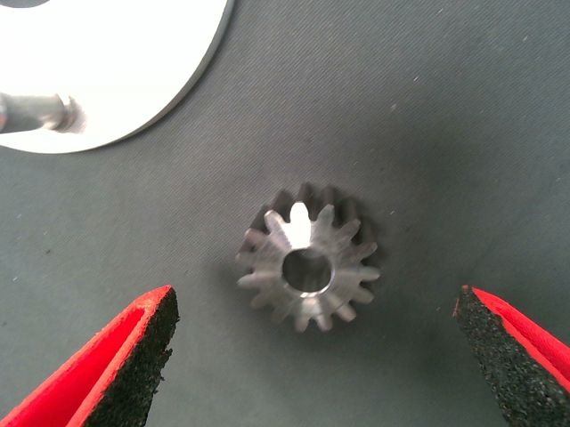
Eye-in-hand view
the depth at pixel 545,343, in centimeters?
The camera is 7.3 centimeters from pixel 545,343.

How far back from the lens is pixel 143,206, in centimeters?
Approximately 12.7 centimeters.

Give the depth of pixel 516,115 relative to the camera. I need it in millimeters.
Looks like 103 millimeters.

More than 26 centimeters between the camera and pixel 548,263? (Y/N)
N

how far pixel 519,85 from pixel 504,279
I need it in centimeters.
It's about 6.4 centimeters.

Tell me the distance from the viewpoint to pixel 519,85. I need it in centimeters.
Around 10.1 centimeters.

